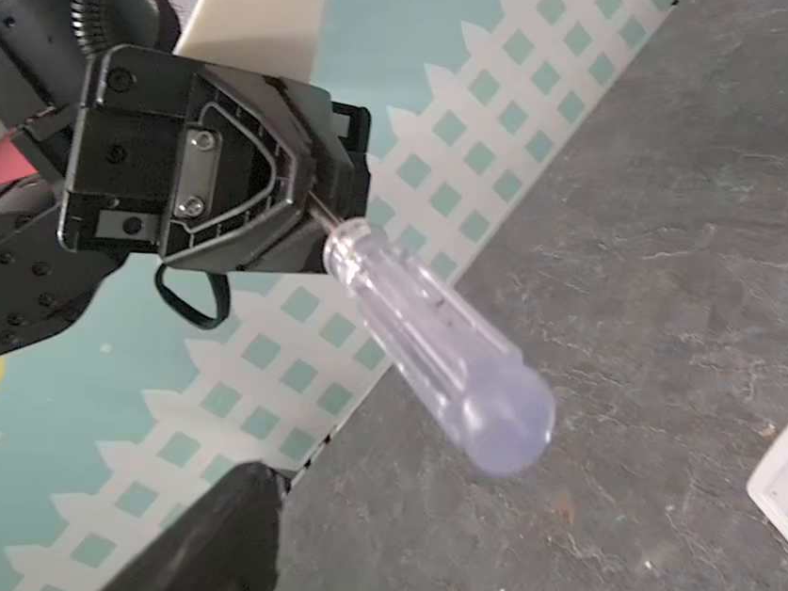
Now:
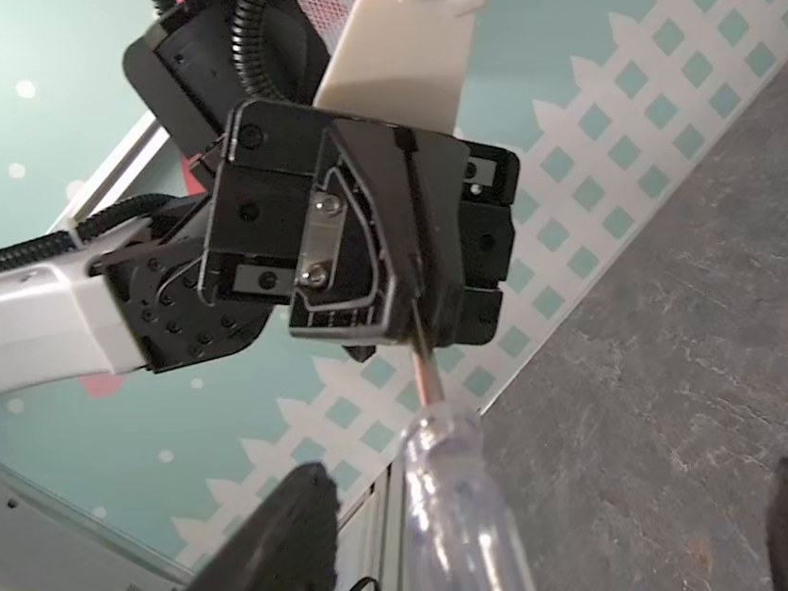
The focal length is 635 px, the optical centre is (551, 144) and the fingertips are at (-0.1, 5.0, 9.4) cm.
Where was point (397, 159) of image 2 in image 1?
[272, 92]
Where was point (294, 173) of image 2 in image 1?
[164, 116]
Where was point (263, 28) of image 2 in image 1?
out of view
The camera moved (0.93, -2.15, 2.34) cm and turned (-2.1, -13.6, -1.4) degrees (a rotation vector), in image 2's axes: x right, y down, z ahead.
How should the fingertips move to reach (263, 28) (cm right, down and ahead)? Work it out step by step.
Same point in image 1: out of view, so can't triangulate
Depth by eye ≈ 26.2 cm
Right of the camera ≈ -11.9 cm
Down from the camera ≈ -4.5 cm
From the fingertips = (right, down, depth) - fingertips = (-11.9, -4.5, 26.2) - (-0.1, 5.0, 9.4) = (-11.8, -9.5, 16.8) cm
Between the fingers? no
